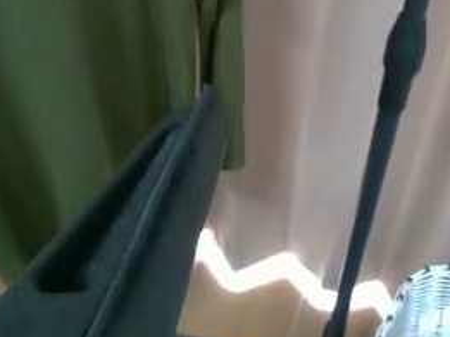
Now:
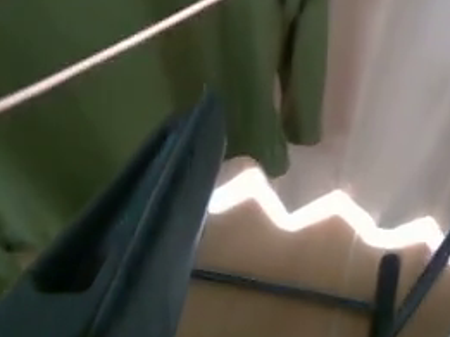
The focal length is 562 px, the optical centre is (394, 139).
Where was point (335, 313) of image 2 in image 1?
out of view
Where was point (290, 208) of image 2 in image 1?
[236, 267]
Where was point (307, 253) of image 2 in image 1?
[250, 315]
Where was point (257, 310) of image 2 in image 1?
out of view
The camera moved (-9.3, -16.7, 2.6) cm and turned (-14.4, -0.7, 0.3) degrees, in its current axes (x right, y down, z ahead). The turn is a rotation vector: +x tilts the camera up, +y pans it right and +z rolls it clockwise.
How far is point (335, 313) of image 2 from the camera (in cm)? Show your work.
In image 1: out of view, so can't triangulate
Depth by eye ≈ 107.4 cm
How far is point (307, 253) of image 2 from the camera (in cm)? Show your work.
In image 1: (250, 315)
Lens distortion: small
Corrected for the turn = (250, 315) rotated by (14.4, 0.7, -0.3) degrees = (264, 169)
Shift in y = 169 - 253 = -84 px
Pixels from centre = 169 - 139 = 30 px
Depth = (focal length · move down - pixels from centre · move ahead) / shift = (562 · (-16.7) - 30 · 2.6) / (-84) = (-9385.4 - 78) / (-84) = -9463.4 / (-84) = 112.7 cm
